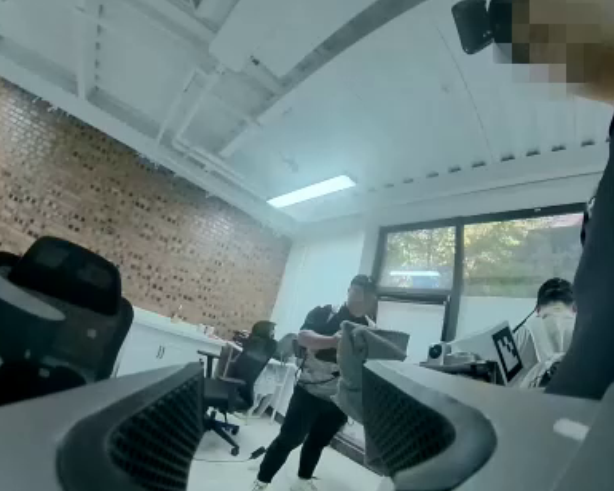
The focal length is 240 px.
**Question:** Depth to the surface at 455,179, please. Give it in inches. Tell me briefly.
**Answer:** From where the picture was taken, the surface at 455,179 is about 89.8 in away.

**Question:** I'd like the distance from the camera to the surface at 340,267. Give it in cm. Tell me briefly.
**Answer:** The range from the camera to the surface at 340,267 is 305.4 cm.

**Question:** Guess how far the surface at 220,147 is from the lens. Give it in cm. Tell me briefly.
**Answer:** The range from the camera to the surface at 220,147 is 257.9 cm.

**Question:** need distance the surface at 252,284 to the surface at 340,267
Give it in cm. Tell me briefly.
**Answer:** The surface at 252,284 and the surface at 340,267 sit about 129.3 cm from each other.

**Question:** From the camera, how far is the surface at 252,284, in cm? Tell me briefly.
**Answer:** The estimated depth of the surface at 252,284 from the camera is 340.0 cm.

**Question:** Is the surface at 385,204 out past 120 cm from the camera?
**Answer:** yep

